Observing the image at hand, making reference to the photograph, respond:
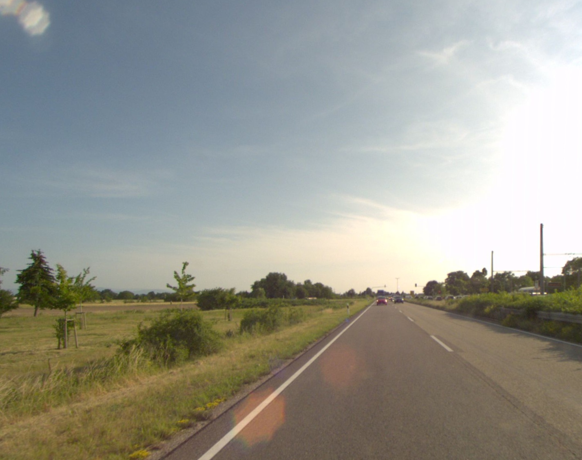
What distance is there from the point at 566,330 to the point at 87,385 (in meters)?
14.7

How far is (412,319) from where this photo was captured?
2191cm

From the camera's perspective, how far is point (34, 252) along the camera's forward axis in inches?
2488

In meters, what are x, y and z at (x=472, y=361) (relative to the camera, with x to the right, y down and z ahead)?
(4.33, 3.07, 7.80)

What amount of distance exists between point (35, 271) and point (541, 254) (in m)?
70.4

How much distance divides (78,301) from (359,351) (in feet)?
53.8

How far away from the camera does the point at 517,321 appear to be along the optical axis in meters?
14.3

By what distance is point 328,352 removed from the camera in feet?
35.1

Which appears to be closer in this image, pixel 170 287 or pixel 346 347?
pixel 346 347

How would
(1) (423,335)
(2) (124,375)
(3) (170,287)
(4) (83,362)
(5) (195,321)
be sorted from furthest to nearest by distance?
(3) (170,287) → (4) (83,362) → (5) (195,321) → (1) (423,335) → (2) (124,375)

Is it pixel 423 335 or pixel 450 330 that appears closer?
pixel 423 335

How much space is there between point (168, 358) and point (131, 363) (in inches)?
64.8

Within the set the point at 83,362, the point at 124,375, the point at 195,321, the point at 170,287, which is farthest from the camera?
the point at 170,287

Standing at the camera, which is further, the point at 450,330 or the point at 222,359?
the point at 450,330

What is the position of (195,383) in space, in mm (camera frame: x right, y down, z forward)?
(-1929, 3245, 8119)

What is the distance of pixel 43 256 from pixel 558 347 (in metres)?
67.8

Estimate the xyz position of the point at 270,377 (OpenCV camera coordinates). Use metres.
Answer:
(-0.41, 3.17, 7.96)

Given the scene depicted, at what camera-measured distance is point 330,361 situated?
9.31 meters

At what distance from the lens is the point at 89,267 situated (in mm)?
37228

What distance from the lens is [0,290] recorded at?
192 feet

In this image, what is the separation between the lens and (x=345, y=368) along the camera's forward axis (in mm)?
8105

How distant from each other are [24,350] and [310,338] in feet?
49.7

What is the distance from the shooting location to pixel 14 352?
20.4 metres
